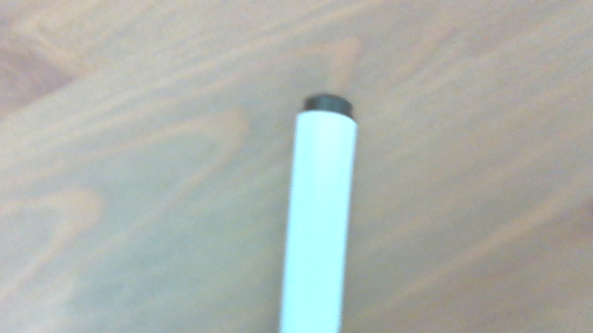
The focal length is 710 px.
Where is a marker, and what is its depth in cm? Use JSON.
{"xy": [313, 308], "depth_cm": 17.6}
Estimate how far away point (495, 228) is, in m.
0.191
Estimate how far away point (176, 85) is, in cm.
19.6
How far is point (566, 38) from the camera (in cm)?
19.6
